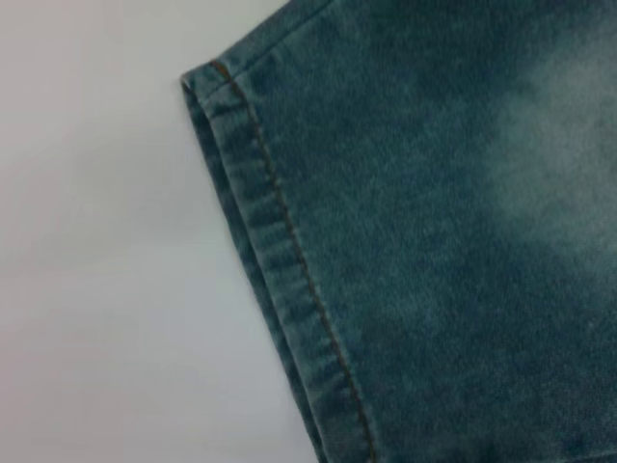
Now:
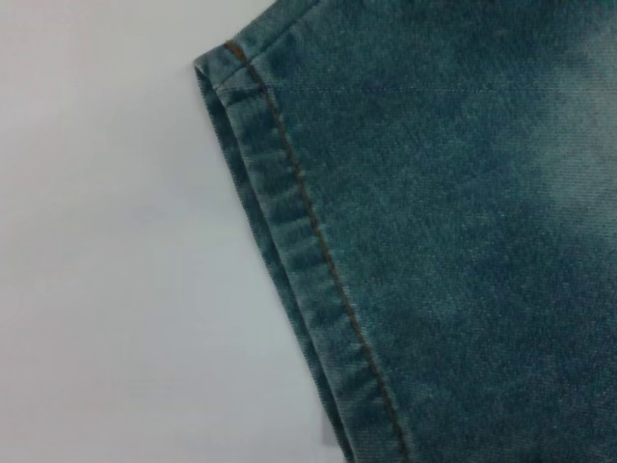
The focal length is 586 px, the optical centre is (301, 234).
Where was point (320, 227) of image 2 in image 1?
[295, 230]
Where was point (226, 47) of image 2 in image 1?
[211, 65]
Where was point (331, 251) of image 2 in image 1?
[304, 253]
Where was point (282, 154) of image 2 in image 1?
[261, 164]
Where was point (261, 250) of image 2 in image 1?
[239, 251]
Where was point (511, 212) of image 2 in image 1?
[467, 220]
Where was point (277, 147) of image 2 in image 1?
[256, 156]
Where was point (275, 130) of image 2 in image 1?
[254, 141]
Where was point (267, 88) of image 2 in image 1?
[248, 103]
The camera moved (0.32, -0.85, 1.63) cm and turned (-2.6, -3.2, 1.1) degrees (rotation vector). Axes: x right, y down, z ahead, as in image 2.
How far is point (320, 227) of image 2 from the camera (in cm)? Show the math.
Match in image 1: (295, 230)
Lens distortion: small
With the camera's turn undone = (295, 230) rotated by (2.6, 3.2, -1.1) degrees = (327, 203)
Parallax in y = 203 − 227 = -24 px
Pixels from centre = 203 − 234 = -31 px
Depth = (focal length × move down − pixels from centre × move ahead) ÷ parallax = (586 × (-0.85) − (-31) × 1.63) ÷ (-24) = (-498.1 − (-50.53)) ÷ (-24) = -447.57 ÷ (-24) = 18.6 cm
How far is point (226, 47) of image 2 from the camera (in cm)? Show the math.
Match in image 1: (211, 65)
Lens distortion: small
With the camera's turn undone = (211, 65) rotated by (2.6, 3.2, -1.1) degrees = (240, 39)
Parallax in x = 240 − 226 = 14 px
Pixels from centre = 240 − 301 = -61 px
Depth = (focal length × move right − pixels from centre × move ahead) ÷ parallax = (586 × 0.32 − (-61) × 1.63) ÷ 14 = (187.52 − (-99.43)) ÷ 14 = 286.95 ÷ 14 = 20.5 cm
